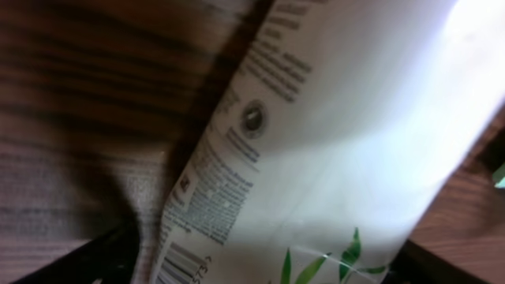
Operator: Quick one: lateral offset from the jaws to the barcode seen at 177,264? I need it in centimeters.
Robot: left by 2.2
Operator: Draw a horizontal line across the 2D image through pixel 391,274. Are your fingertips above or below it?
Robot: above
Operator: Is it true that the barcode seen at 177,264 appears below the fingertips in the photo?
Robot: yes
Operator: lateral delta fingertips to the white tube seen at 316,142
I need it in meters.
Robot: right by 0.014
